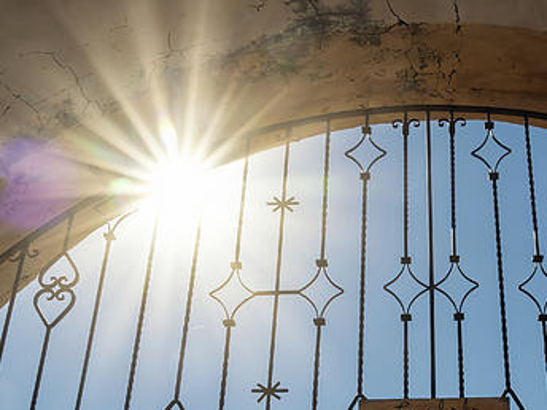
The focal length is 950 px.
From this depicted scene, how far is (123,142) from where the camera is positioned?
3875 millimetres

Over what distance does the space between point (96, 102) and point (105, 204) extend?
0.45 metres

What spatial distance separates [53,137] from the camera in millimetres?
3791

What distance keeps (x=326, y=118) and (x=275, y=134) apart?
226 mm

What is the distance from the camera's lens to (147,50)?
388 centimetres

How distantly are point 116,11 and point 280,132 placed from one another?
82 centimetres

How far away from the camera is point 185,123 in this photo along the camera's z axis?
3.85 m

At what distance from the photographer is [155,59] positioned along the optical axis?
3852 mm

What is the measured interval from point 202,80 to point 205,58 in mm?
88

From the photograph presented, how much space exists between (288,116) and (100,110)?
2.58 ft

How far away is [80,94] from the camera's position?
12.6 ft

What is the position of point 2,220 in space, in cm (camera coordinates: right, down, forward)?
(-101, 5, 384)

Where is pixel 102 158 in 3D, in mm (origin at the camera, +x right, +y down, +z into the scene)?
(-648, -184, 3857)

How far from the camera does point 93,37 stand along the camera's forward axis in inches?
156

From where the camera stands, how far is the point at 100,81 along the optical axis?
152 inches

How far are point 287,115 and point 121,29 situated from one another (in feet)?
2.46

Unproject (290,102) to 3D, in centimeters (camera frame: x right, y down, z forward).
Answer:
(8, -44, 408)

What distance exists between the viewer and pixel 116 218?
4.10 meters
